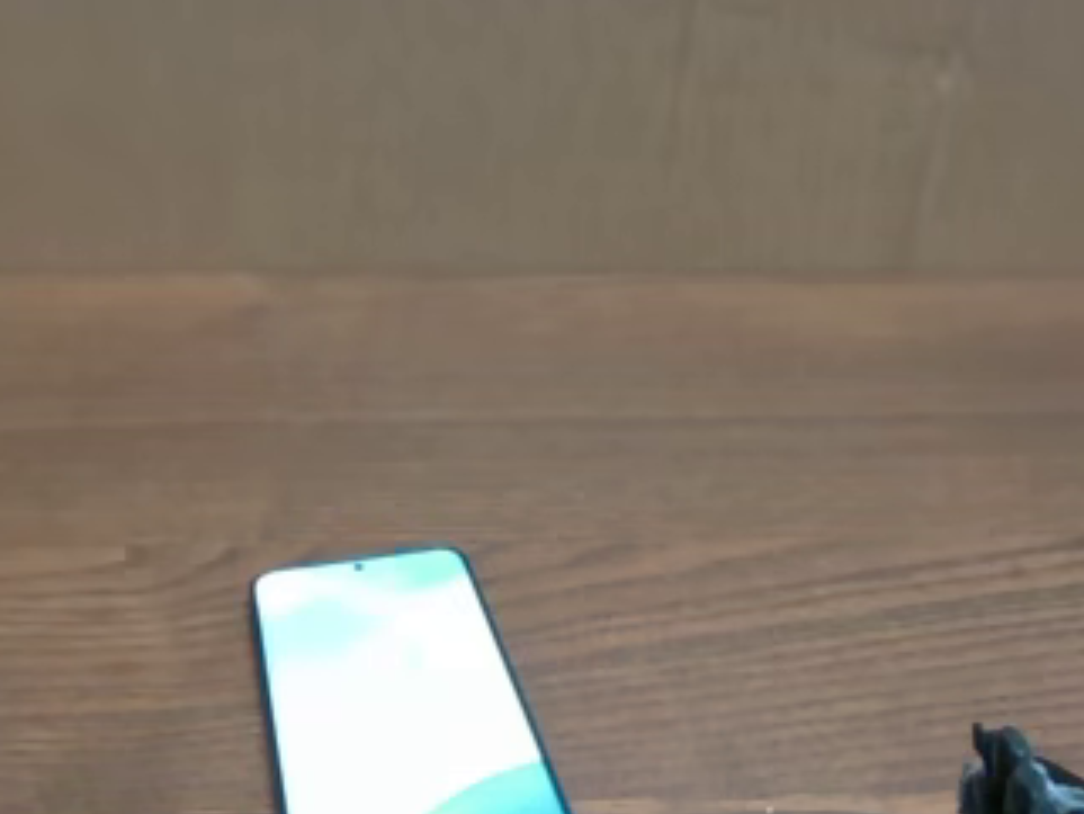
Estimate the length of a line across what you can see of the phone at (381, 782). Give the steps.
Actual span ≈ 7.3 cm
Opposite edges: (283, 796), (547, 760)
Apparent span = sqrt((547 - 283)^2 + (796 - 760)^2) = 266 px
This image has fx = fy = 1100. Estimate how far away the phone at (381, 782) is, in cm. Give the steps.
Depth = focal length * actual span / apparent span = 1100 * 7.3 / 266 = 30.2 cm
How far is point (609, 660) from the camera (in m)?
0.356
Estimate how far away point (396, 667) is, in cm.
33.7
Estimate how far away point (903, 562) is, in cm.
40.5
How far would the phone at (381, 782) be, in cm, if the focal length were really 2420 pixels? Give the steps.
Depth = focal length * actual span / apparent span = 2420 * 7.3 / 266 = 66.4 cm
